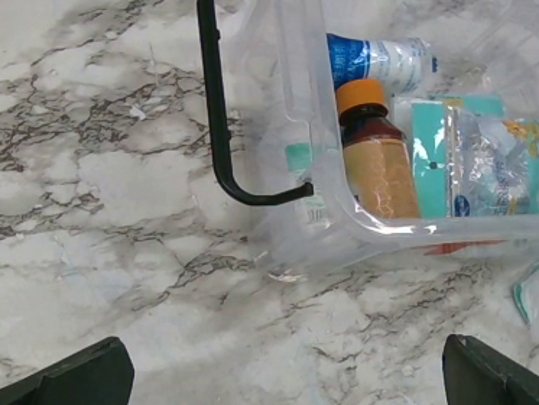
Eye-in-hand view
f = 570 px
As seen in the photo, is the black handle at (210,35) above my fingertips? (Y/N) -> Y
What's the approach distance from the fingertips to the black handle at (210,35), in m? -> Approximately 0.157 m
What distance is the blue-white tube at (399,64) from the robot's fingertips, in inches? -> Approximately 9.9 in
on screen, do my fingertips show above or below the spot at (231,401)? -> Above
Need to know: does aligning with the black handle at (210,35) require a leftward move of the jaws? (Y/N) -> Y
